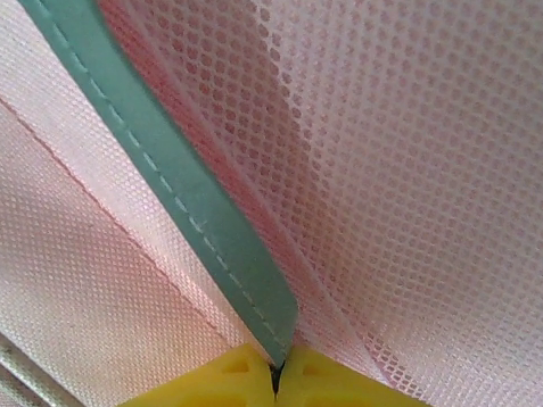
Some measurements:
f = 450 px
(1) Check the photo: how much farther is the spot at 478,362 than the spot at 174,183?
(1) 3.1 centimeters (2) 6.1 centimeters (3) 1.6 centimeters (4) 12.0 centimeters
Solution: 1
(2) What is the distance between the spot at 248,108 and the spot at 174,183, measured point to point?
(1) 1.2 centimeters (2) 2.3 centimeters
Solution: 2
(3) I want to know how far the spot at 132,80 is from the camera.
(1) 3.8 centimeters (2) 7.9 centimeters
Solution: 2
